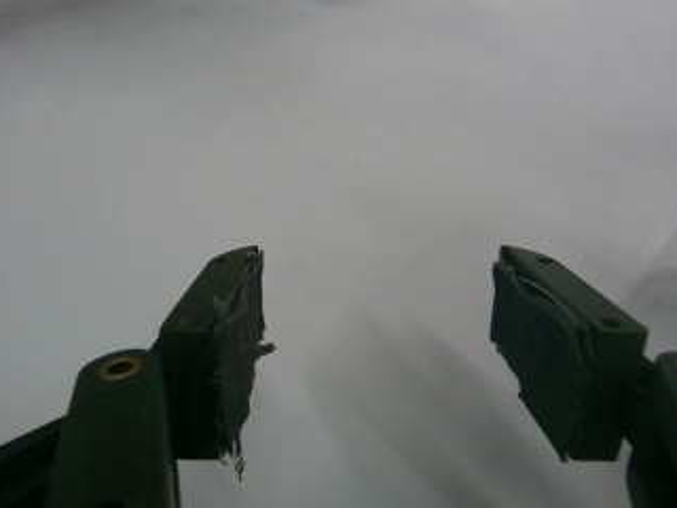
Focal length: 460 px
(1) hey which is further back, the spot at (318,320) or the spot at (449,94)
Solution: That would be the spot at (449,94).
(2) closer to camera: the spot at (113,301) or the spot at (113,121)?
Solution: I'd say the spot at (113,301).
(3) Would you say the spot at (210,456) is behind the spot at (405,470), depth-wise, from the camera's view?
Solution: No
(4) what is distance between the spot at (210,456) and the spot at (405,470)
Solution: The distance is about 5.6 centimeters.
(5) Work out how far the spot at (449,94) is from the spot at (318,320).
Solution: Roughly 12.7 centimeters in a straight line.
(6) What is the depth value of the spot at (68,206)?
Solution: It's roughly 17.1 centimeters from the lens.
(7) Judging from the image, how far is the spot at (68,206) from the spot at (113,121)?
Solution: It comes to 5.2 centimeters.
